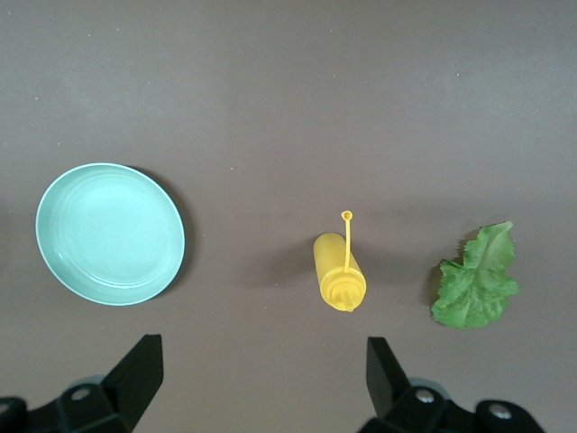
1. Consider two statements: the green lettuce leaf is to the right of the yellow squeeze bottle at (341, 280), and the green lettuce leaf is to the left of the yellow squeeze bottle at (341, 280). Which statement fails, the second claim or the first claim?
the second claim
2. Which way does the yellow squeeze bottle at (341, 280) slide in the picture if it's pulled away from the green lettuce leaf, left or right?
left
